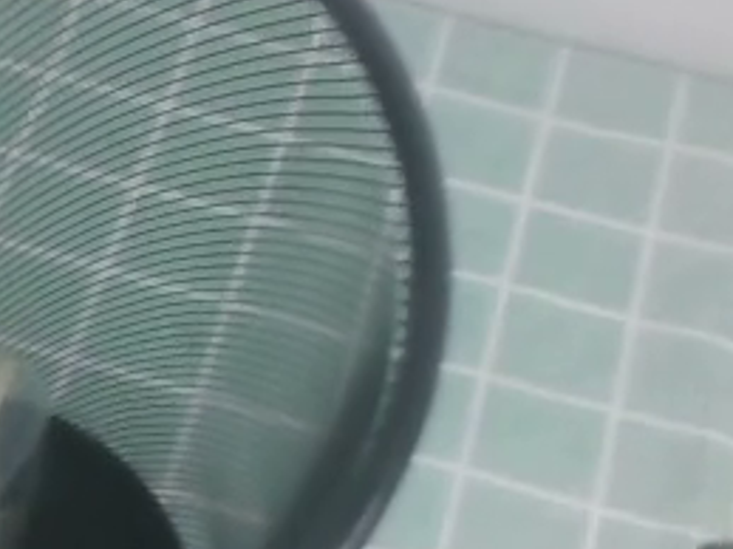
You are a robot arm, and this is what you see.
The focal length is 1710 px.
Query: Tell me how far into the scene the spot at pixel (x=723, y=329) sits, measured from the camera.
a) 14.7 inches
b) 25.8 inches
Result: b
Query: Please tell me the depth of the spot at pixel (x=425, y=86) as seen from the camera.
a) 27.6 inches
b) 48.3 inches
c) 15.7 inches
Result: a
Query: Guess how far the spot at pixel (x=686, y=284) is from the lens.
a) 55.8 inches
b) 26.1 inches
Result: b
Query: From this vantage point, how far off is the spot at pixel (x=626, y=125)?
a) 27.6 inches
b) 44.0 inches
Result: a
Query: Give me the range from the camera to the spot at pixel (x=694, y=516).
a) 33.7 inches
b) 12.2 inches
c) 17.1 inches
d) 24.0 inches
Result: d
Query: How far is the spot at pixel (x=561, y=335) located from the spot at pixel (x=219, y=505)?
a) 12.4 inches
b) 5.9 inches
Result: b
